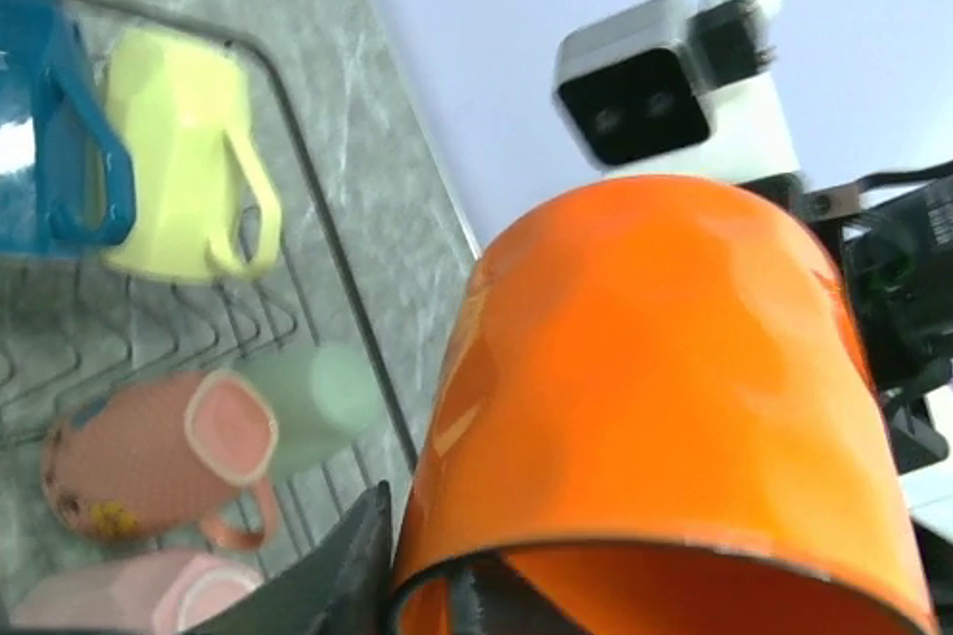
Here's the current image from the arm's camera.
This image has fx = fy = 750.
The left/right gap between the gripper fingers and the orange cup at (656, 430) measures 3 cm right.
